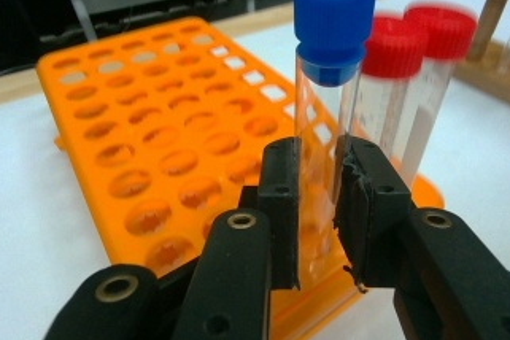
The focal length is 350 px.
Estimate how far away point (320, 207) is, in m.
0.085
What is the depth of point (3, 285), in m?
0.167
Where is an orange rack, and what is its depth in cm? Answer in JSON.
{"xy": [146, 146], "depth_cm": 16.7}
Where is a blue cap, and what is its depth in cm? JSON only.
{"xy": [331, 37], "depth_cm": 5.8}
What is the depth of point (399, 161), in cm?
12.3
